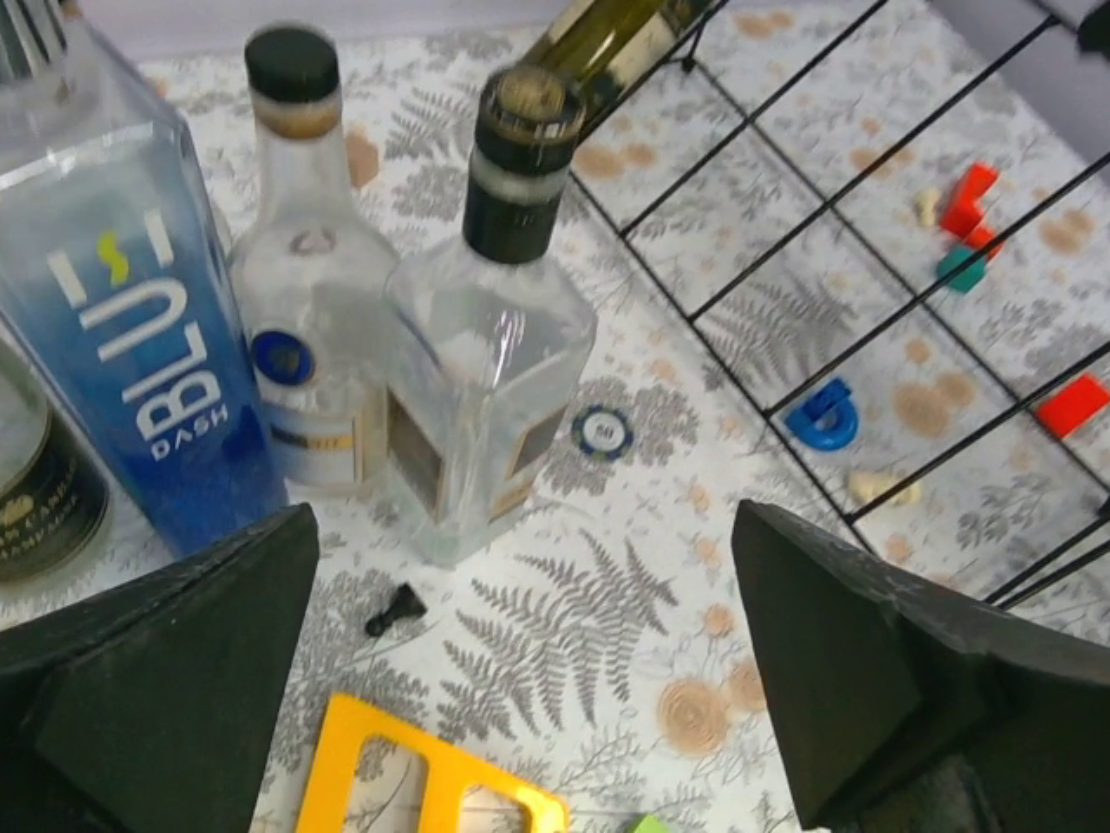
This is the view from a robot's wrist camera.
Jaw opening for the poker chip at (600,424)? -> I'd estimate 3.9 centimetres.
Would a ruler show the black-and-gold cap at (529,117) as wider than 5 centimetres? Write 1 for yes and 0 for no. -> 0
